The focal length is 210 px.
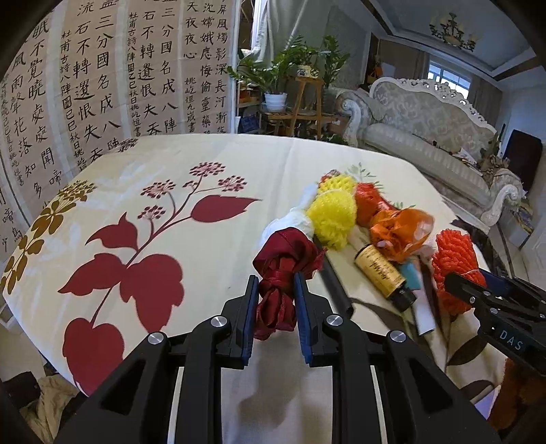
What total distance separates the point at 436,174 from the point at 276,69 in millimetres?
1422

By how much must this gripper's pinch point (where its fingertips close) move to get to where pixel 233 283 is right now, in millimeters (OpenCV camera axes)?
(-35, 10, 39)

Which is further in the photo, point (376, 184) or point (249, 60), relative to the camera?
point (249, 60)

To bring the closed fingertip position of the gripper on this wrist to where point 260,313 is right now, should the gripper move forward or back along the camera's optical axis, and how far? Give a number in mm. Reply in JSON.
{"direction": "back", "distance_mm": 32}

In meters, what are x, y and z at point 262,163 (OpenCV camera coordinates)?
(-0.022, -0.111, 0.340)

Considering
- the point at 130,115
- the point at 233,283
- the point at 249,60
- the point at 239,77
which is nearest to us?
the point at 233,283

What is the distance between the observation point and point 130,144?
40.9cm

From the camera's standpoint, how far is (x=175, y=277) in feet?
0.547

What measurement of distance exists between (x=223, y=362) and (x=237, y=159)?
33.8 cm

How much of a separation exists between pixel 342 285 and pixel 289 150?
308 millimetres

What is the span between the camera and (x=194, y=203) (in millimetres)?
246

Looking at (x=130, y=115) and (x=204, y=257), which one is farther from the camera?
(x=130, y=115)

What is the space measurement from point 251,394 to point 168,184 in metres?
0.283

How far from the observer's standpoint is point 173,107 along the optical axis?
80.3 centimetres

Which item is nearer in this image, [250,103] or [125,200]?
[125,200]

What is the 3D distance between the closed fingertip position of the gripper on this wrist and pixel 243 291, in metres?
0.046

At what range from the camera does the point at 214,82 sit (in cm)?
88.4

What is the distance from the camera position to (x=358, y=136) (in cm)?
159.8

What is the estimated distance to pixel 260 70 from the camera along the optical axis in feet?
3.618

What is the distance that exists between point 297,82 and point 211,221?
137.7cm

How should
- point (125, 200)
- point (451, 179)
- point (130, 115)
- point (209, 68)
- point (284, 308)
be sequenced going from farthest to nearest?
point (451, 179), point (209, 68), point (130, 115), point (125, 200), point (284, 308)

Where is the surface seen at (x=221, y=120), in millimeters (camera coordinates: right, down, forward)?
(-314, -631, 1065)

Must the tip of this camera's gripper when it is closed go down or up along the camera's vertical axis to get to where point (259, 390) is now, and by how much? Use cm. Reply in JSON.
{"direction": "down", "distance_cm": 7.1}

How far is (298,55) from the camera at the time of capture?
1077mm

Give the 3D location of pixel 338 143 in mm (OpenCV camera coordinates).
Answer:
(523, -718, 1582)

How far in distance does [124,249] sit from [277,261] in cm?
17.2

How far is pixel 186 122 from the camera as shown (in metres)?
0.910
